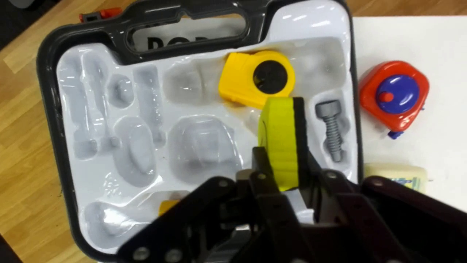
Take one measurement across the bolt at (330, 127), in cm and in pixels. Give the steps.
Physical span: about 5.3 cm
Edges: (327, 101), (334, 161)
Apparent span = sqrt((334 - 327)^2 + (161 - 101)^2) = 60 px
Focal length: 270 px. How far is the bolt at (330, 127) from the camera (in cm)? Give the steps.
Depth = focal length * physical span / apparent span = 270 * 5.3 / 60 = 23.9 cm
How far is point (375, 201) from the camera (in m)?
0.115
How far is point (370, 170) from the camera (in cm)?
26.2
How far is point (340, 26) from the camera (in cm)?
22.0
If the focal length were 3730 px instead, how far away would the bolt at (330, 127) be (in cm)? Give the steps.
Depth = focal length * physical span / apparent span = 3730 * 5.3 / 60 = 329.5 cm
